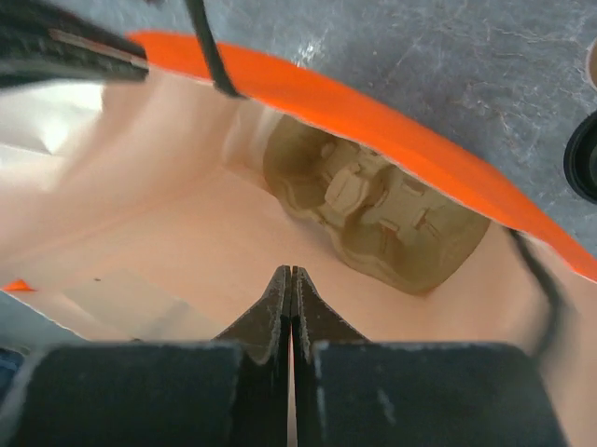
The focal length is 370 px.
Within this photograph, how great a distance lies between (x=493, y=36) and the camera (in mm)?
299

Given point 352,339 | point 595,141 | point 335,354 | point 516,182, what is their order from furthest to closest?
point 516,182
point 595,141
point 352,339
point 335,354

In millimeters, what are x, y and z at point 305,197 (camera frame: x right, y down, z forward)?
(8, -24, 329)

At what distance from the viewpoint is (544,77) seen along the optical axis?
29.8 cm

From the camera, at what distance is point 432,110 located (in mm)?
326

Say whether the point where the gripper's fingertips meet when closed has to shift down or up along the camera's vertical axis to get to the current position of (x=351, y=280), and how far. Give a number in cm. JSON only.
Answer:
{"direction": "down", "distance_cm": 2.5}

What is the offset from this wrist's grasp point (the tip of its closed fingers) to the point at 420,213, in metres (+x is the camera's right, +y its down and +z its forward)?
(0.107, -0.030, 0.163)

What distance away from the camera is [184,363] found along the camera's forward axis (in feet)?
0.109

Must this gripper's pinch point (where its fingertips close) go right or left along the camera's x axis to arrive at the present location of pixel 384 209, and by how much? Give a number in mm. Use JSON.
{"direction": "right", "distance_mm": 78}

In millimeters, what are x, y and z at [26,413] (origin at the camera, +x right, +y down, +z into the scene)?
(-23, 16, 31)

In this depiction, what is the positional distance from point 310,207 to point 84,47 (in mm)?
226

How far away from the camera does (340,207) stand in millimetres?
304

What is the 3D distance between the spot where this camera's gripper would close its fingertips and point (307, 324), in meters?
0.061

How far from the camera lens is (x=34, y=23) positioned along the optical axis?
0.323 feet

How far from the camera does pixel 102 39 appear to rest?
0.115 meters

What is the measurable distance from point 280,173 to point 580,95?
25.9cm

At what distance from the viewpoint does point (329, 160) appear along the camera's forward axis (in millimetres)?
341

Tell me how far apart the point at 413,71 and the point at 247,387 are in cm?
33.8

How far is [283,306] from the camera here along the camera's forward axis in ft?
0.331

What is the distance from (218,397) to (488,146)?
35.1 centimetres

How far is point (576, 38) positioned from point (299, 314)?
1.112 ft

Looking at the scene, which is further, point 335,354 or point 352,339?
point 352,339

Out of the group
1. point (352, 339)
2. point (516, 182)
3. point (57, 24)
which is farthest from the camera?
point (516, 182)

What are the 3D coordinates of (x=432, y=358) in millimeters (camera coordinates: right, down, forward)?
(13, 12, 33)

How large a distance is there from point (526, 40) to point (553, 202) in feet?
0.459

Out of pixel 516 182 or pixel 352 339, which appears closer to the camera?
pixel 352 339

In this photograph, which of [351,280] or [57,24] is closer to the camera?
[57,24]
